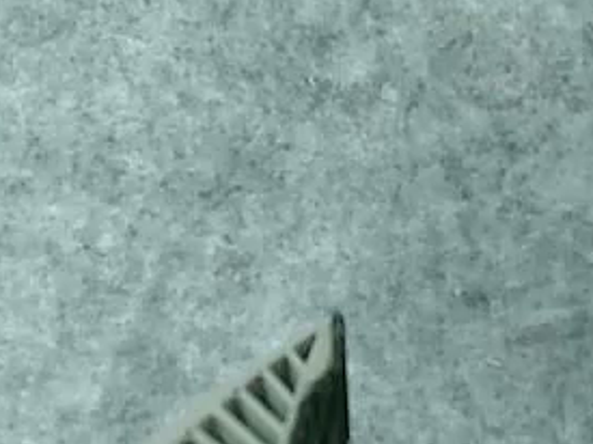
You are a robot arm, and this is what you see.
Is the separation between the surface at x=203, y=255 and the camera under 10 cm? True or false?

false

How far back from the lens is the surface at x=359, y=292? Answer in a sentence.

The camera is 15 cm from the surface at x=359, y=292.

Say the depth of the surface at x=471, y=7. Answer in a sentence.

The surface at x=471, y=7 sits about 15 cm away.

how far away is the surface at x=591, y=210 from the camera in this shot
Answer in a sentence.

Its depth is about 15 cm.

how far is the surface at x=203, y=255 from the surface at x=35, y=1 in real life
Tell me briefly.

Close to 5 cm.

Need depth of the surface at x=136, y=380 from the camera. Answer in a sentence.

Its depth is about 16 cm.

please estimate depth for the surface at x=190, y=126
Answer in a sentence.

It's roughly 15 cm from the lens.

